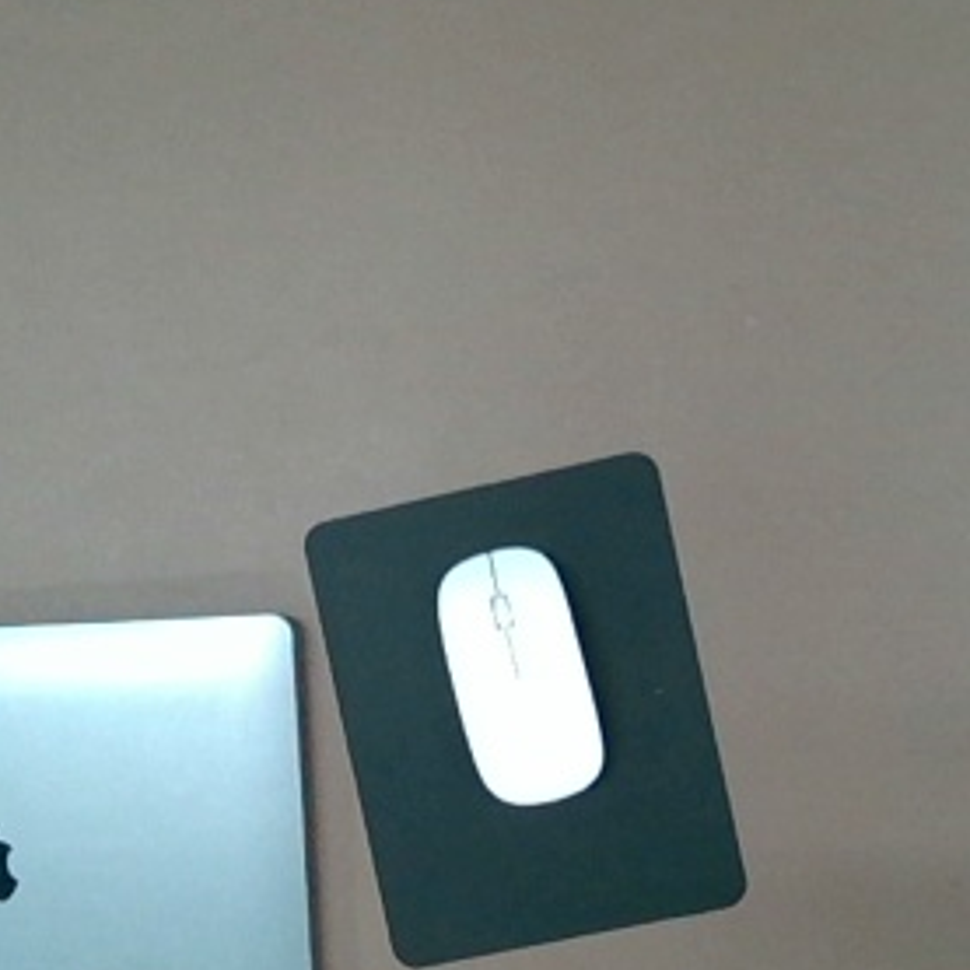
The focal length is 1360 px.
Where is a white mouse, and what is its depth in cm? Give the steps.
Pixel: (502, 604)
Edge pixels: (487, 551), (549, 799)
Size in the image = √((549 − 487)² + (799 − 551)²) = 256 px
Real size ≈ 11.4 cm
Depth = focal length × real size / size in the image = 1360 × 11.4 / 256 = 60.6 cm
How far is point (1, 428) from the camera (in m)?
0.632
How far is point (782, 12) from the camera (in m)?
0.601
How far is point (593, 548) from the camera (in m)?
0.614
